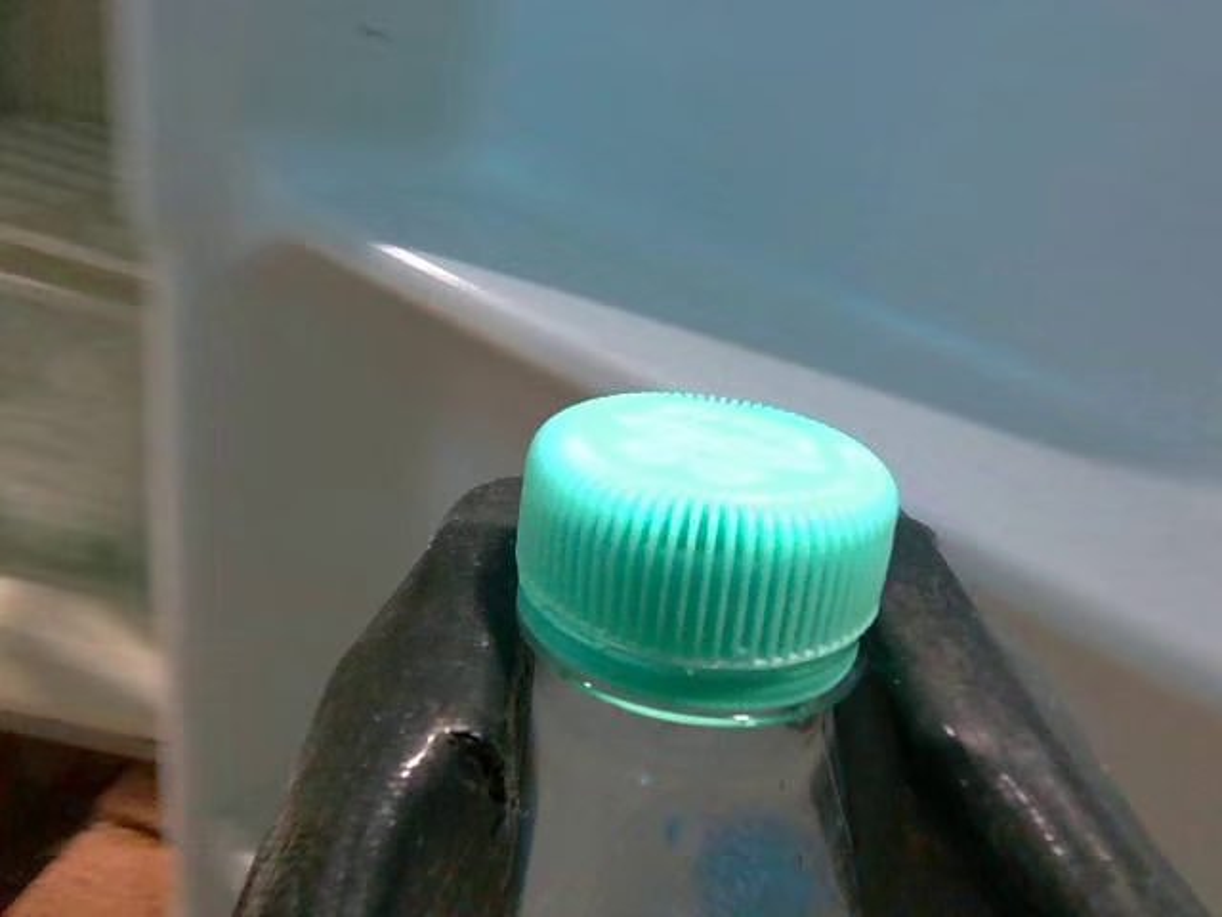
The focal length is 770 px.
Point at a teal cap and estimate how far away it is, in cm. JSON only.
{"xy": [707, 535], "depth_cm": 5.8}
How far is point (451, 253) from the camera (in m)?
0.156
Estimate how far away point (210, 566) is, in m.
0.208
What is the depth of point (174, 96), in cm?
14.8
